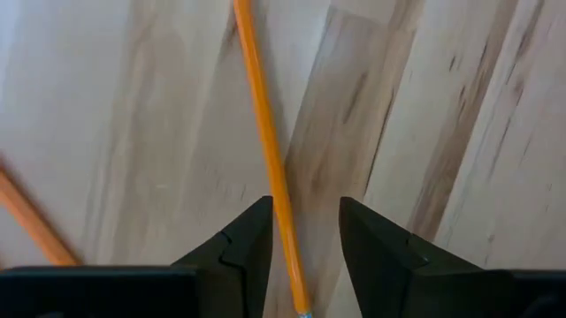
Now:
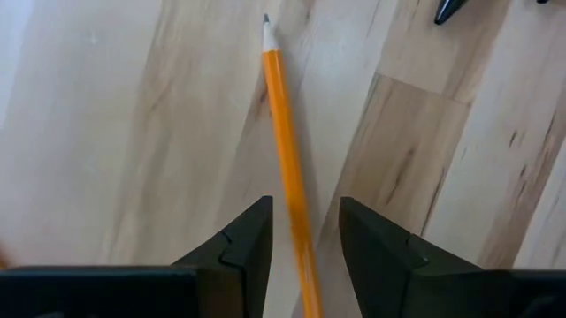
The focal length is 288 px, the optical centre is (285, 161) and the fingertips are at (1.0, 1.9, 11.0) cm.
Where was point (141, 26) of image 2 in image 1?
out of view
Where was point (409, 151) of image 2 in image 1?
[363, 75]
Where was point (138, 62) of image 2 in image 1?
out of view
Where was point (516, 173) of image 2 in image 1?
[456, 93]
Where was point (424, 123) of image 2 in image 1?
[375, 51]
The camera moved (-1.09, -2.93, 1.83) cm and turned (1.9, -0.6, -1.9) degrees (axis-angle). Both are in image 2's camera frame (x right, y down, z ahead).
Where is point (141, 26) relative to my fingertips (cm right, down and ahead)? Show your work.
Match in image 1: out of view, so can't triangulate
Depth by eye: about 10.3 cm
Right of the camera = (x - centre x) * depth / focal length = (141 - 285) * 10.3 / 288 = -5.2 cm
Down from the camera = (y - centre y) * depth / focal length = (26 - 161) * 10.3 / 288 = -4.8 cm
From the fingertips = (right, down, depth) - fingertips = (-5.2, -4.8, 10.3) - (1.0, 1.9, 11.0) = (-6.2, -6.7, -0.7) cm
Would the fingertips close on that exact spot? no
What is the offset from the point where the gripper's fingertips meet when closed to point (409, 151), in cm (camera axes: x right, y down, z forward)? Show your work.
Match in image 1: (363, 75)
Lens distortion: small
Without the rotation = (363, 75) rotated by (-1.9, 0.6, 1.9) degrees = (368, 88)
Parallax in y = 88 - 151 = -63 px
Pixels from centre = 88 - 161 = -73 px
Depth = (focal length * move down - pixels from centre * move ahead) / parallax = (288 * (-2.93) - (-73) * 1.83) / (-63) = (-843.84 - (-133.59)) / (-63) = -710.25 / (-63) = 11.3 cm
Right of the camera = (x - centre x) * depth / focal length = (409 - 285) * 11.3 / 288 = 4.9 cm
Down from the camera = (y - centre y) * depth / focal length = (151 - 161) * 11.3 / 288 = -0.4 cm
From the fingertips = (right, down, depth) - fingertips = (4.9, -0.4, 11.3) - (1.0, 1.9, 11.0) = (3.9, -2.3, 0.3) cm
Would the fingertips close on that exact spot? no
